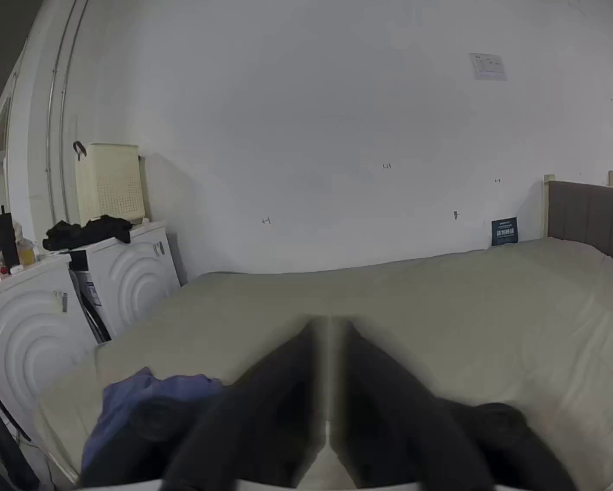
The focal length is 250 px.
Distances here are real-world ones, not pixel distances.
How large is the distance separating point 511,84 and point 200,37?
1863 mm

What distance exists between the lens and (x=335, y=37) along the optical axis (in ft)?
3.08

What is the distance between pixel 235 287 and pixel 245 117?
0.86 metres

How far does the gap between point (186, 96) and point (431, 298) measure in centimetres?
161.0

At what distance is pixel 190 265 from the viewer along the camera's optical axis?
4.778 ft

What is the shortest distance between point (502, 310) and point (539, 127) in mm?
1139

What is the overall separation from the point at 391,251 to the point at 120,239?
51.64 inches

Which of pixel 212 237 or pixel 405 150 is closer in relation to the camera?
pixel 405 150

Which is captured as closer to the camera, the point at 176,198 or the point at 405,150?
the point at 405,150

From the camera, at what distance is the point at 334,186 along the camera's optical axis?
3.804 feet

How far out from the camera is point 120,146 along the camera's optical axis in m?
1.10

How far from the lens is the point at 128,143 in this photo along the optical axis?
133.2 cm

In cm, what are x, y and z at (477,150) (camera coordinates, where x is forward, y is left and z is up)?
(96.4, -85.9, 46.3)

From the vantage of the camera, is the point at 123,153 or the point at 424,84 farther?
the point at 123,153

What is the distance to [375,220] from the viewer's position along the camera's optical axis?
1.16 metres

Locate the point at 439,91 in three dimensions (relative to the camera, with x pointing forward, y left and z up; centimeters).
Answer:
(92.1, -64.9, 75.3)

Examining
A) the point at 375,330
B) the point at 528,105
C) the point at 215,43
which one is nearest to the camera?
the point at 375,330

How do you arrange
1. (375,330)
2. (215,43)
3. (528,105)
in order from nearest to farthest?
1. (375,330)
2. (528,105)
3. (215,43)

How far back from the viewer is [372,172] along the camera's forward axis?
110.6 cm

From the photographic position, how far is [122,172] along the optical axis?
113.2 centimetres

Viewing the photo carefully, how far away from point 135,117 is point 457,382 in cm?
207.2

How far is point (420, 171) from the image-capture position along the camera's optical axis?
1059mm

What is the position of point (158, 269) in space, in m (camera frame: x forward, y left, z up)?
(1.188, 0.802, -0.148)
